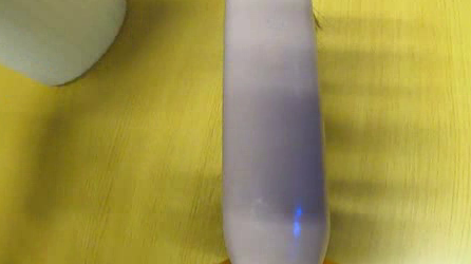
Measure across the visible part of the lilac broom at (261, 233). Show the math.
Physical size ≈ 3.3 cm
Endpoints: (224, 235), (327, 231)
Size in the image = sqrt((327 - 224)^2 + (235 - 231)^2) = 103 px
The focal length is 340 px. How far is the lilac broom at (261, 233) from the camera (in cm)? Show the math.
Distance = focal length * physical size / size in the image = 340 * 3.3 / 103 = 10.9 cm
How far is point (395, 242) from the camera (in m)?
0.189
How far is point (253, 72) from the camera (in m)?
0.107
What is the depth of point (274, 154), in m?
0.102
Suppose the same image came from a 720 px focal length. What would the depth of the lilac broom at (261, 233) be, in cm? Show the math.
Distance = focal length * physical size / size in the image = 720 * 3.3 / 103 = 23.1 cm
